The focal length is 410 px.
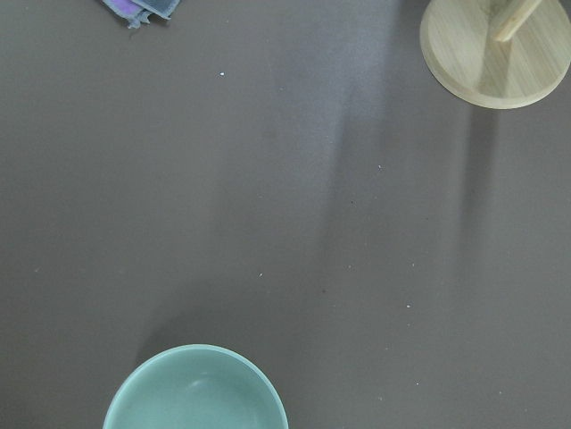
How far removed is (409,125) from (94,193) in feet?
1.01

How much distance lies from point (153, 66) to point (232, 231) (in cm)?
18.9

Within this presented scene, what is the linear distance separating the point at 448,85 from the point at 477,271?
0.596ft

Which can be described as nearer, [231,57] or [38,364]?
[38,364]

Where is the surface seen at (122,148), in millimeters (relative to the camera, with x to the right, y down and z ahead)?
(-158, -62, 399)

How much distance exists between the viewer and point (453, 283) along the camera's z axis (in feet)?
1.21

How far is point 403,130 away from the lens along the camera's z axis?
39.9 cm

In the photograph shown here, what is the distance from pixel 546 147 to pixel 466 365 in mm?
219

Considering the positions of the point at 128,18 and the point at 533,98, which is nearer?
the point at 533,98

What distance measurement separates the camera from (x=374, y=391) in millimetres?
349

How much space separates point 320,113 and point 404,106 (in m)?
0.08

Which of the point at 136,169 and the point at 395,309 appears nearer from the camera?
the point at 395,309

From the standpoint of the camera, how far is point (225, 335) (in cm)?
36.1

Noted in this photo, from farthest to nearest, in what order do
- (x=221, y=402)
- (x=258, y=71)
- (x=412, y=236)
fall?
(x=258, y=71) → (x=412, y=236) → (x=221, y=402)

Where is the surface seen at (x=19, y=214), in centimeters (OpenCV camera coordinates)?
(-25.1, 0.2, 38.6)

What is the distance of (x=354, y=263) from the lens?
1.223 ft

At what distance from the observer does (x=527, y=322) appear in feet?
1.18

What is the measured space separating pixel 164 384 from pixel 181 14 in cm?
35.8

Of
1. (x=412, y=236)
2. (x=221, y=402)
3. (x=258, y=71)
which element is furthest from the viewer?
(x=258, y=71)

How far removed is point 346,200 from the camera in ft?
1.26

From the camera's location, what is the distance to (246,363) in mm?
302

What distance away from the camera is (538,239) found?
37.4 cm

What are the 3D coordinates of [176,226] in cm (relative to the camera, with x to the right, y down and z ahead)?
(-10.2, 1.2, 38.2)
